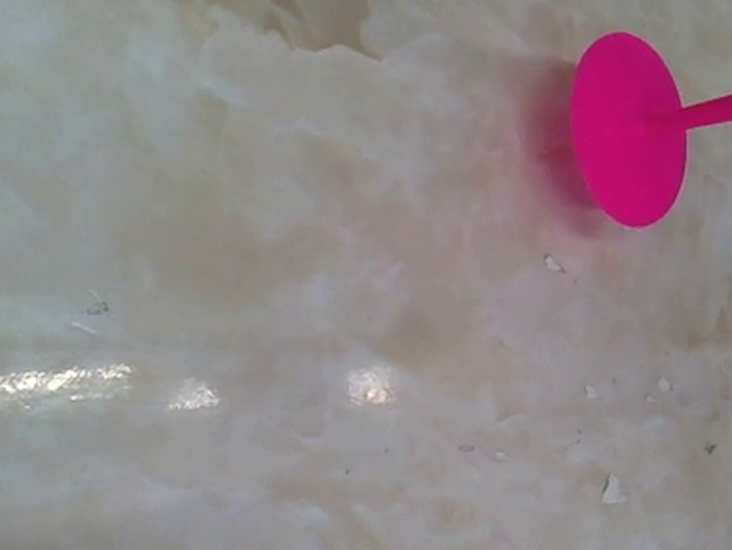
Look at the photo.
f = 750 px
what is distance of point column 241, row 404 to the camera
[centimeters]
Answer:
22.3 cm
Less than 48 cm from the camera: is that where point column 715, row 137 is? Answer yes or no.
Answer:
yes
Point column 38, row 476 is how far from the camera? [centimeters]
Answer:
19.0 cm
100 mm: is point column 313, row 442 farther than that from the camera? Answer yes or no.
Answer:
yes
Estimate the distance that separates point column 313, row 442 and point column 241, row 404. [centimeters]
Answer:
2.7 cm
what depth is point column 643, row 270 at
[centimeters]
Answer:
33.4 cm
